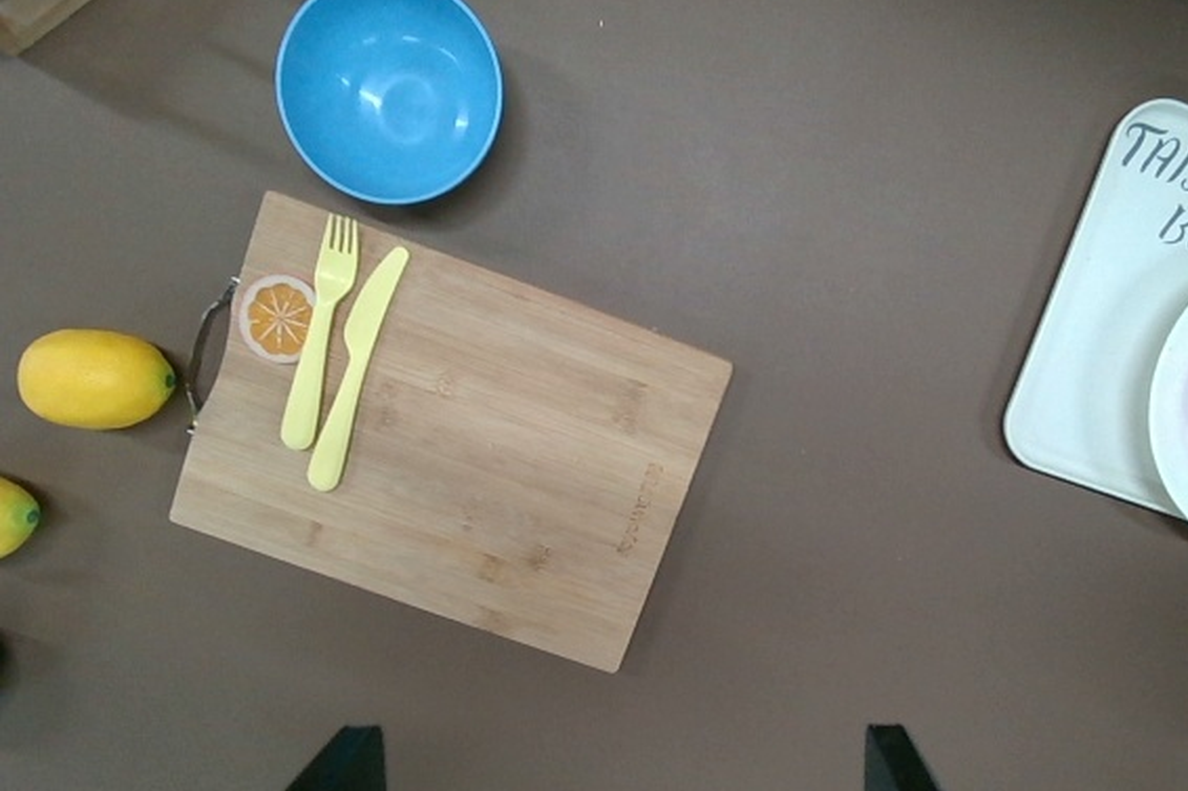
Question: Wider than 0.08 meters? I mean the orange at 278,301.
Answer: No.

